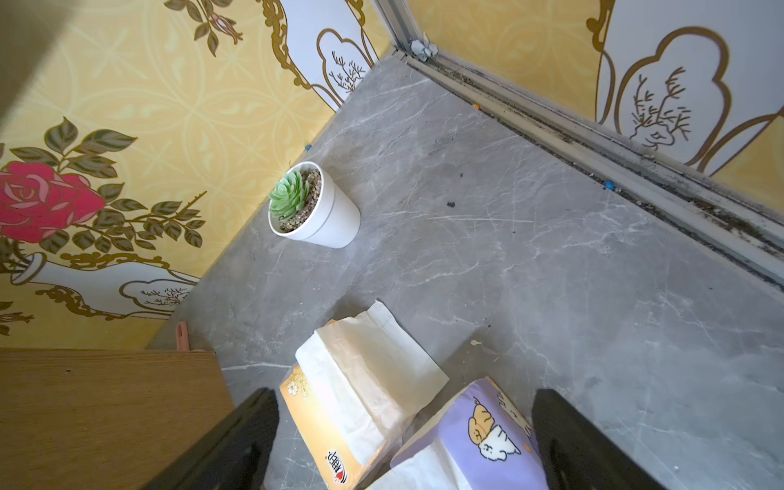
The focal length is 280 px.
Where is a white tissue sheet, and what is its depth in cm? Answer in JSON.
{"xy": [374, 376], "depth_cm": 26.6}
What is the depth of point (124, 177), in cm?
40.8
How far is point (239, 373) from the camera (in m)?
0.416
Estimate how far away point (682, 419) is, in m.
0.192
